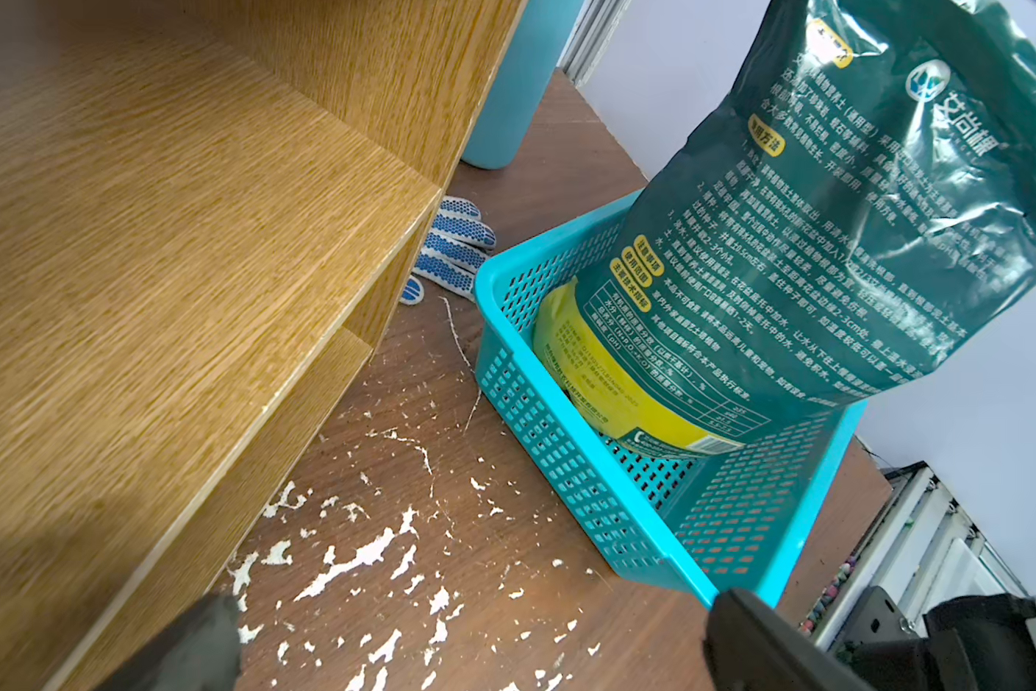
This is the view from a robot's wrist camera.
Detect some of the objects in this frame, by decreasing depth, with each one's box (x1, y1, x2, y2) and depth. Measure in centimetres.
- blue and white glove: [400, 196, 496, 305]; 48.7 cm
- turquoise plastic basket: [476, 194, 865, 606]; 36.4 cm

